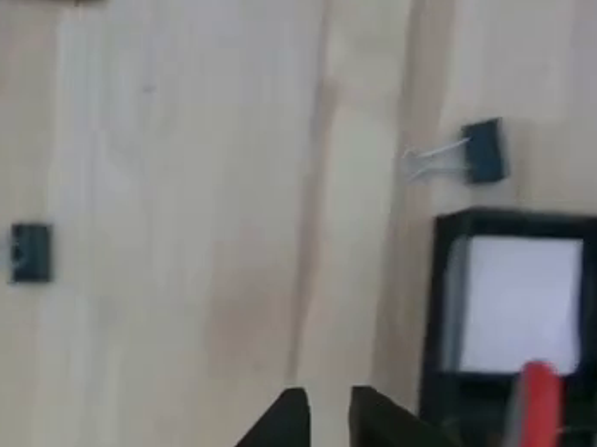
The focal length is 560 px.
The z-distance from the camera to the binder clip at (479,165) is 29.9 cm.
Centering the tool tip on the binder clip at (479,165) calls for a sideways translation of 10.1 cm to the right.
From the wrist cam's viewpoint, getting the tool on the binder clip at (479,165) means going up.
